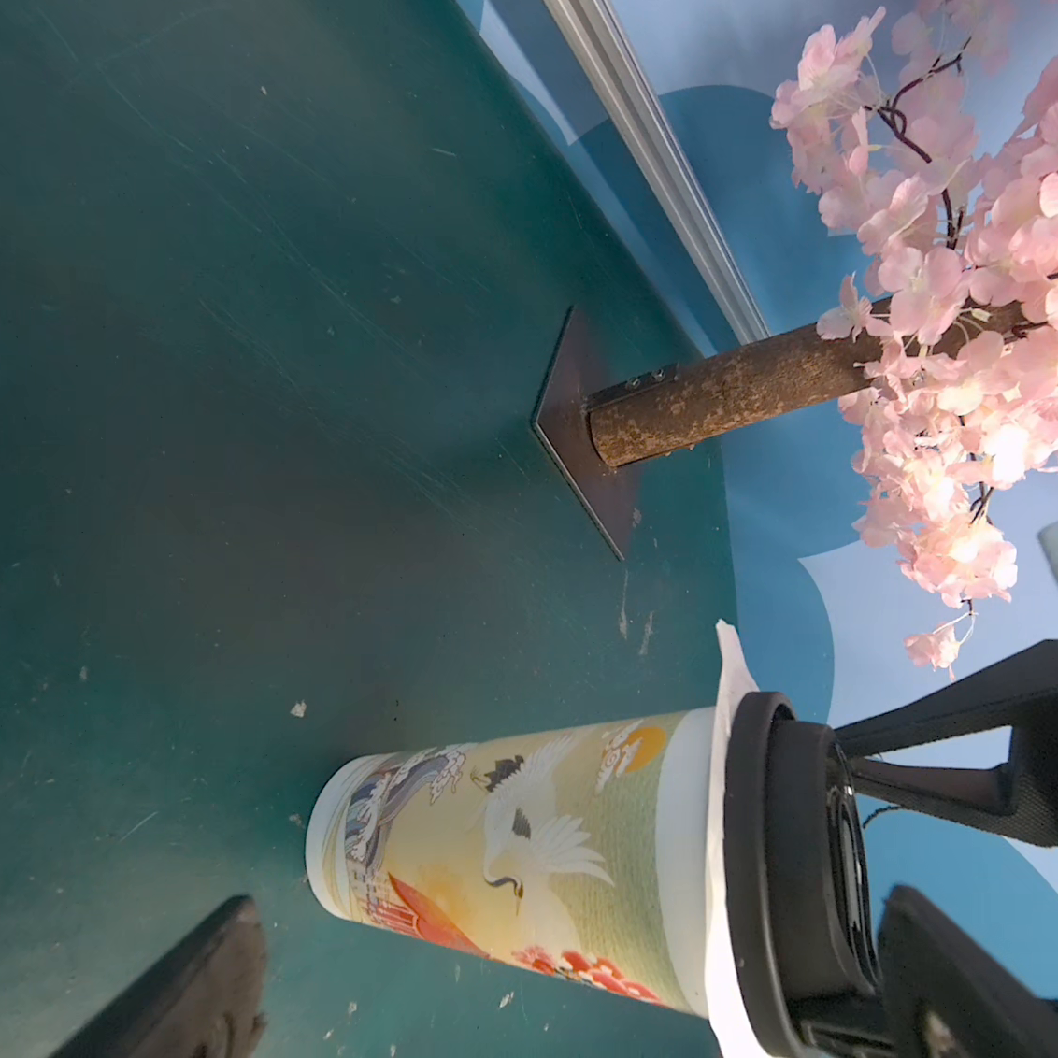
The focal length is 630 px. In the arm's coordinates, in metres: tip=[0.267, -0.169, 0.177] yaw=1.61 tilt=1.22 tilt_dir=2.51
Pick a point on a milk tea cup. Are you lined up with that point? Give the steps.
Milk tea cup: pixel (511, 841)
Going straight down, the gripper lands at: (61, 833)
Gap right in the image: about 0.073 m
Gap up in the image: about -0.003 m
Image right, in the arm's axes = (cos(yaw), sin(yaw)) = (cos(1.61), sin(1.61)) = (-0.039, 0.999)
Image up, in the arm's axes = (-sin(yaw), cos(yaw)) = (-0.999, -0.039)
Move = gap right * image right + gap up * image up = 0.073 * (-0.039, 0.999) + (-0.003) * (-0.999, -0.039) = (0.000, 0.073) m
New position = tip + move = (0.267, -0.169) + (0.000, 0.073) = (0.267, -0.096) m
Length of the move = sqrt(0.000^2 + 0.073^2) = 0.073 m
Lined up (within 0.02 m)? 0.073 >= 0.02, so no
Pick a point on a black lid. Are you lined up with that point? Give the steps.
Black lid: pixel (756, 859)
Going straight down, the gripper lands at: (61, 833)
Gap right in the image: about 0.070 m
Gap up in the image: about -0.004 m
Image right, in the arm's axes = (cos(yaw), sin(yaw)) = (cos(1.61), sin(1.61)) = (-0.039, 0.999)
Image up, in the arm's axes = (-sin(yaw), cos(yaw)) = (-0.999, -0.039)
Move = gap right * image right + gap up * image up = 0.070 * (-0.039, 0.999) + (-0.004) * (-0.999, -0.039) = (0.001, 0.070) m
New position = tip + move = (0.267, -0.169) + (0.001, 0.070) = (0.268, -0.099) m
Length of the move = sqrt(0.001^2 + 0.070^2) = 0.070 m
Lined up (within 0.02 m)? 0.070 >= 0.02, so no
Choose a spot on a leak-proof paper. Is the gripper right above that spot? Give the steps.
Leak-proof paper: pixel (732, 674)
Going straight down, the gripper lands at: (61, 833)
Gap right in the image: about 0.091 m
Gap up in the image: about 0.039 m
Image right, in the arm's axes = (cos(yaw), sin(yaw)) = (cos(1.61), sin(1.61)) = (-0.039, 0.999)
Image up, in the arm's axes = (-sin(yaw), cos(yaw)) = (-0.999, -0.039)
Move = gap right * image right + gap up * image up = 0.091 * (-0.039, 0.999) + 0.039 * (-0.999, -0.039) = (-0.043, 0.089) m
New position = tip + move = (0.267, -0.169) + (-0.043, 0.089) = (0.224, -0.080) m
Length of the move = sqrt((-0.043)^2 + 0.089^2) = 0.099 m
Lined up (within 0.02 m)? 0.099 >= 0.02, so no
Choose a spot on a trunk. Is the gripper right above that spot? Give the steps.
Trunk: pixel (736, 393)
Going straight down, the gripper lands at: (61, 833)
Gap right in the image: about 0.284 m
Gap up in the image: about 0.242 m
Image right, in the arm's axes = (cos(yaw), sin(yaw)) = (cos(1.61), sin(1.61)) = (-0.039, 0.999)
Image up, in the arm's axes = (-sin(yaw), cos(yaw)) = (-0.999, -0.039)
Move = gap right * image right + gap up * image up = 0.284 * (-0.039, 0.999) + 0.242 * (-0.999, -0.039) = (-0.253, 0.274) m
New position = tip + move = (0.267, -0.169) + (-0.253, 0.274) = (0.014, 0.105) m
Length of the move = sqrt((-0.253)^2 + 0.274^2) = 0.373 m
Lined up (within 0.02 m)? 0.373 >= 0.02, so no
